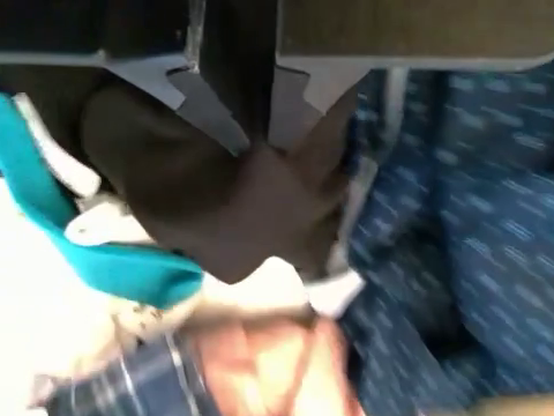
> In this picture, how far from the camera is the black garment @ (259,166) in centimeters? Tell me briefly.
Approximately 10.0 cm.
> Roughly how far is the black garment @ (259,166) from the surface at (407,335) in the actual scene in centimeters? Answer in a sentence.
The distance is about 14.9 cm.
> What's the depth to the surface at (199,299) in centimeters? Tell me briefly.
Maybe 27.9 cm.
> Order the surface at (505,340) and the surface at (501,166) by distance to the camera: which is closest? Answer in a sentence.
I'd say the surface at (501,166).
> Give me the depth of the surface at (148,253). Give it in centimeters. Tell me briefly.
Depth: 18.6 cm.
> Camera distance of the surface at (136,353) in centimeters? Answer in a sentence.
It's 21.2 cm away.
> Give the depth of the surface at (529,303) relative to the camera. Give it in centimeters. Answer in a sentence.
I'd estimate 14.1 cm.
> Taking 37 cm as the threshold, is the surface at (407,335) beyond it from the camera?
nope
